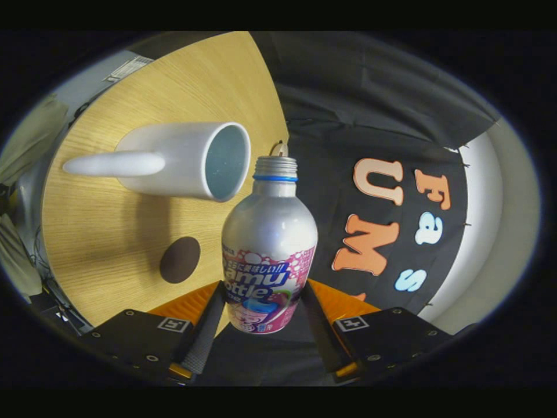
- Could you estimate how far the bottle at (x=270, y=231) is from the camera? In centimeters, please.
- 10.3 cm.
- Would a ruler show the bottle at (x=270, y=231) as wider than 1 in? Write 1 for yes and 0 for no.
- 1
